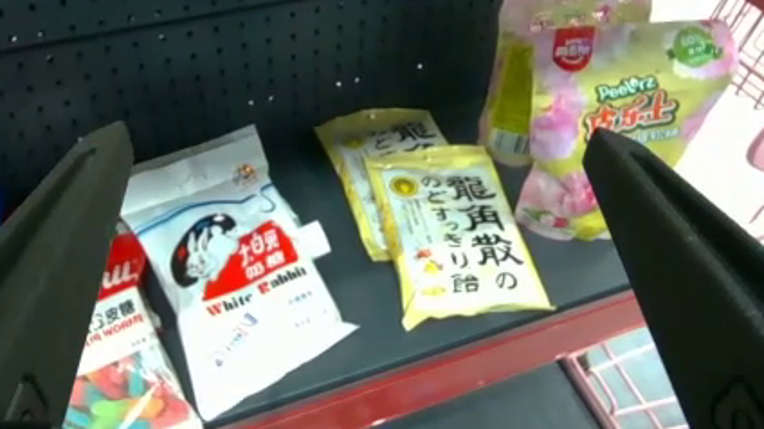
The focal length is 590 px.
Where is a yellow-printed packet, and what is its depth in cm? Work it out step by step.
Location: (463, 235)
Edges: (390, 249), (515, 220)
Apparent size = √((515 - 390)² + (249 - 220)²) = 128 px
Real size ≈ 12.6 cm
Distance from the camera = focal length × real size / apparent size = 590 × 12.6 / 128 = 58.1 cm
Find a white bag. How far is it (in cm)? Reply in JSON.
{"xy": [240, 280], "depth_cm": 49.2}
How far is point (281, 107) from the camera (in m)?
0.637
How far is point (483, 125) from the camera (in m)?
0.621
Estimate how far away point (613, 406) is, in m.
0.865
